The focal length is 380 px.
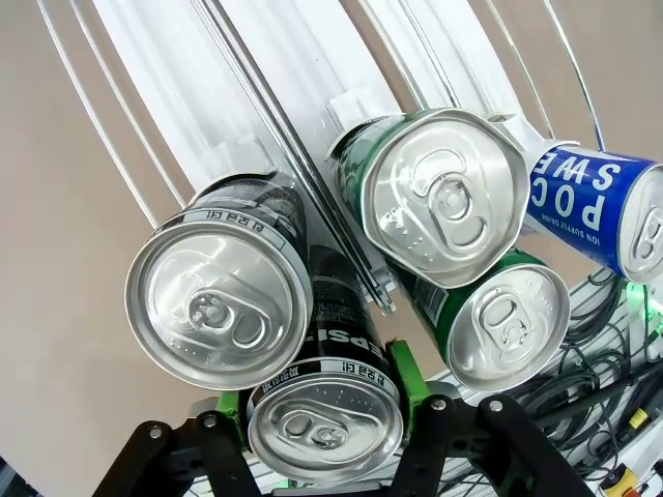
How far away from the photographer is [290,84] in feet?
0.690

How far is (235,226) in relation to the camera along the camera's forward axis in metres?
0.097

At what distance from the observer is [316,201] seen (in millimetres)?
232

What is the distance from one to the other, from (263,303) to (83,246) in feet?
0.692

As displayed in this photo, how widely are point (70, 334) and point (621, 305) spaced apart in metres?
0.713

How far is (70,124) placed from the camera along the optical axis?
207 mm

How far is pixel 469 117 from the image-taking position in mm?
97

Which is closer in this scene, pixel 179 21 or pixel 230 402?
pixel 230 402

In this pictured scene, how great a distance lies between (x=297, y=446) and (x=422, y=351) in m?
0.193

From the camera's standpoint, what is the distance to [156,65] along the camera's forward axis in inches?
7.78

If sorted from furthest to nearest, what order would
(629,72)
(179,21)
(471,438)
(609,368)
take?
(609,368) → (629,72) → (179,21) → (471,438)

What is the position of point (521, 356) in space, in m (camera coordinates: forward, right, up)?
(0.123, 0.071, -0.038)

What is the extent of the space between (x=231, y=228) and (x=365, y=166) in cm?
4.0

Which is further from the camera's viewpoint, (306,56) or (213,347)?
(306,56)

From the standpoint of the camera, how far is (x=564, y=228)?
14.9 centimetres

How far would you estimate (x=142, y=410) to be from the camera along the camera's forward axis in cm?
28.4

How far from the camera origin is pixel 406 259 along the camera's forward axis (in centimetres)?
10.6

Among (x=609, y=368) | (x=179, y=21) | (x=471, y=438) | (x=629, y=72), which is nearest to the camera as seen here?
(x=471, y=438)

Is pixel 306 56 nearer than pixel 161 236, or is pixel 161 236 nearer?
pixel 161 236

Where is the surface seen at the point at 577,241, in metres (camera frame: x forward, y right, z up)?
(0.141, 0.109, 0.005)

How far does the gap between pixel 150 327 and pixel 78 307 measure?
20.8 centimetres

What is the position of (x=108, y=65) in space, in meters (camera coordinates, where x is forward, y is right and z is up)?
(0.198, -0.148, 0.125)

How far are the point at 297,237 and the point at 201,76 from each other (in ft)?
0.492
